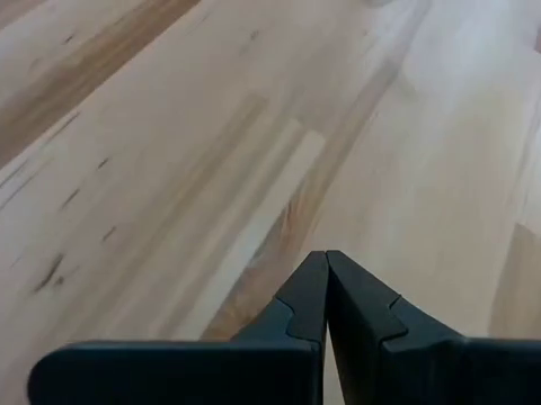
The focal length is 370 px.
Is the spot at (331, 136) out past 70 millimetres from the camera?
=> yes
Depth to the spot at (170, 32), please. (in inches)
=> 6.5 inches
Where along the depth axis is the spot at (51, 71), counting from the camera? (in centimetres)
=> 14.8 centimetres
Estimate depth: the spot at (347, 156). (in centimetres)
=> 15.8 centimetres
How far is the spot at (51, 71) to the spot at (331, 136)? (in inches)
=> 4.5 inches
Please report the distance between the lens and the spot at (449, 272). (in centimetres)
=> 14.6 centimetres
